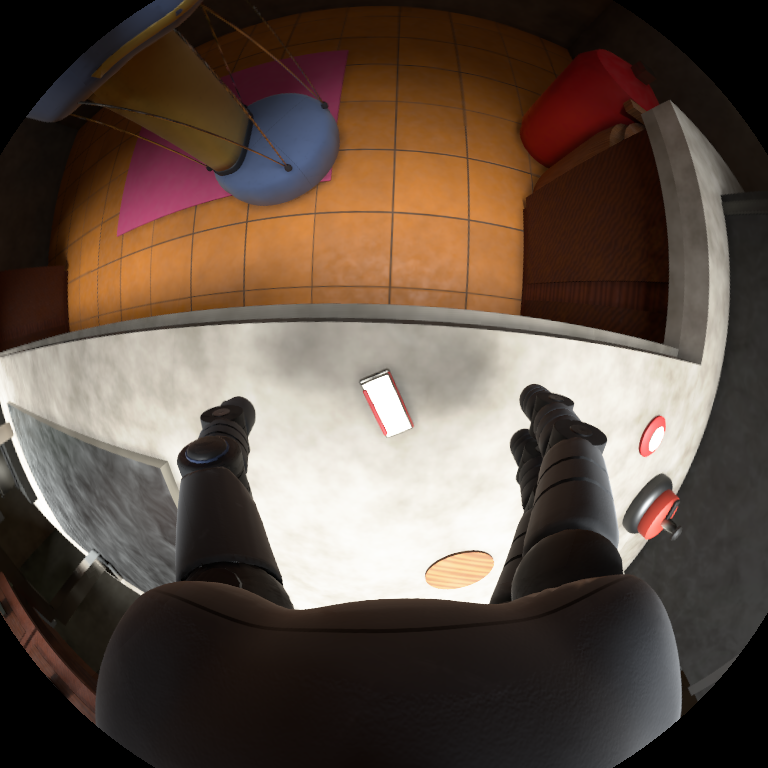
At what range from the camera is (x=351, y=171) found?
87.8 centimetres

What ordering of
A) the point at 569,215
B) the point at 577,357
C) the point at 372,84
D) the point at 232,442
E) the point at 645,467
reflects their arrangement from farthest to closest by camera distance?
the point at 372,84
the point at 569,215
the point at 645,467
the point at 577,357
the point at 232,442

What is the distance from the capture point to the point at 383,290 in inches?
40.88

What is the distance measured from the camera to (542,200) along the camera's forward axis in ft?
2.419

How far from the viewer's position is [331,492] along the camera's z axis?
0.271 meters

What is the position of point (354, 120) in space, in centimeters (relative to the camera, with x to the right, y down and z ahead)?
(-13.2, -117.8, 78.8)

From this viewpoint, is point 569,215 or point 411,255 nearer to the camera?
point 569,215

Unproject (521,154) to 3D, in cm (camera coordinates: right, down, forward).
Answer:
(64.5, -107.7, 81.8)

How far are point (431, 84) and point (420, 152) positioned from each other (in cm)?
48.9

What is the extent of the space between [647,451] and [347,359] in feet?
1.454

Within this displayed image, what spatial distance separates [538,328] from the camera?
27.6 centimetres

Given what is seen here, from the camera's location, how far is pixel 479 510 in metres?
0.280

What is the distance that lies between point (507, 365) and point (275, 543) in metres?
0.358

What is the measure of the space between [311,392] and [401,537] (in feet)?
0.681

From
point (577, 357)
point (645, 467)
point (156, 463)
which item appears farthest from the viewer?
point (645, 467)

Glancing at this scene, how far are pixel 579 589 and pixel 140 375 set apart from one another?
38.6 centimetres

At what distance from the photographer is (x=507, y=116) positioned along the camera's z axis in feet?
2.446

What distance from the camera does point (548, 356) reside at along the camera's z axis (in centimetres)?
22.5

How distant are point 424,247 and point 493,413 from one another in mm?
942

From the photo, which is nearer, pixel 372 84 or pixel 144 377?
pixel 144 377

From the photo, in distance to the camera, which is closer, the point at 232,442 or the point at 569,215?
the point at 232,442

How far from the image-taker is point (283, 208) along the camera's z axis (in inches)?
36.34

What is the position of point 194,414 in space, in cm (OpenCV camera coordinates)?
(-20.9, 3.4, 24.5)
